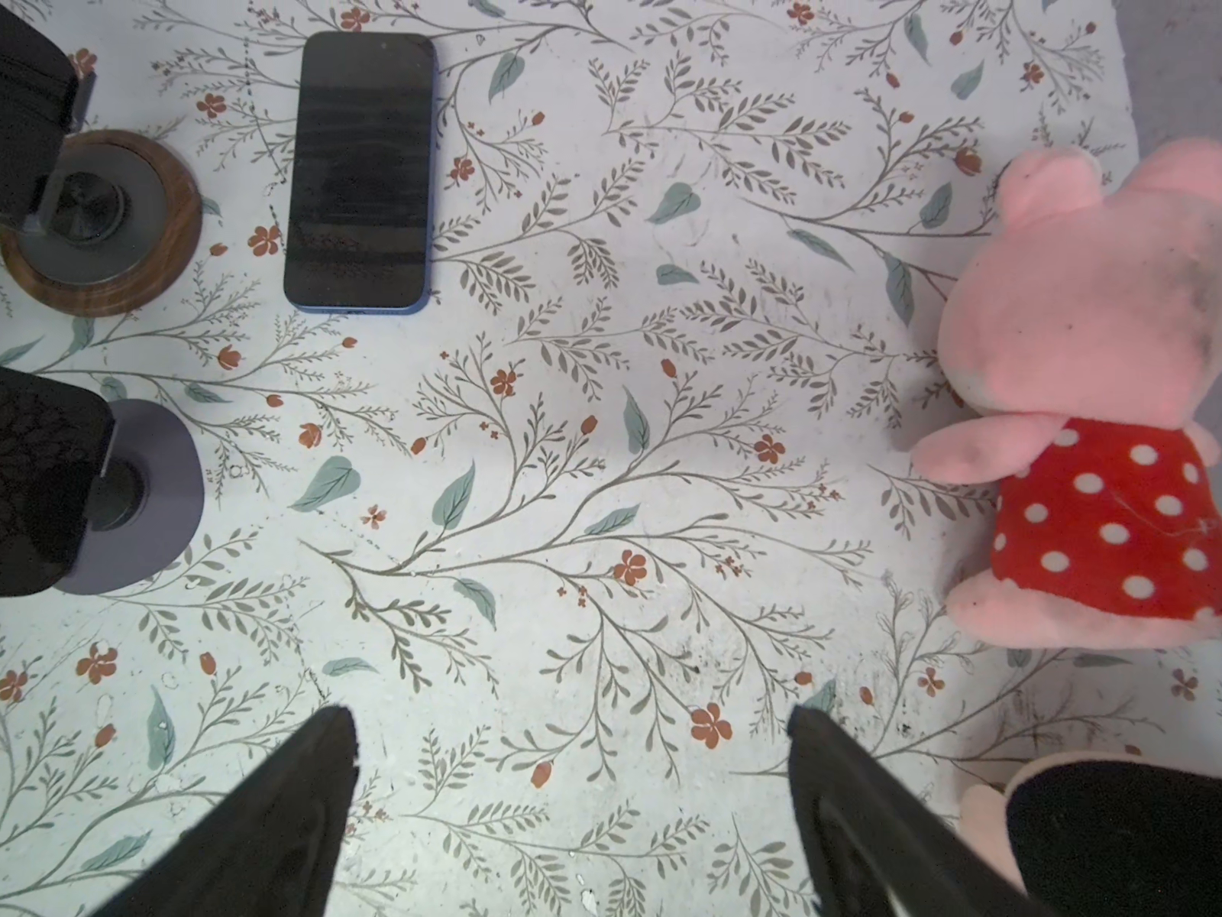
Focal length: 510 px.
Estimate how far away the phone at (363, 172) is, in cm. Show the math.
Physical span ≈ 7.1 cm
Edge pixels: (293, 170), (431, 175)
Span in pixels = √((431 - 293)² + (175 - 170)²) = 138 px
Distance = focal length · physical span / span in pixels = 510 · 7.1 / 138 = 26.2 cm
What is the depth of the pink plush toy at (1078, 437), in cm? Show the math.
Physical span ≈ 19.1 cm
Edge pixels: (1077, 149), (1079, 646)
Span in pixels = √((1079 - 1077)² + (646 - 149)²) = 497 px
Distance = focal length · physical span / span in pixels = 510 · 19.1 / 497 = 19.6 cm
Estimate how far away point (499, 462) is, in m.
0.25
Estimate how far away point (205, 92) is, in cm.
27.8
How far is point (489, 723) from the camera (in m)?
0.23
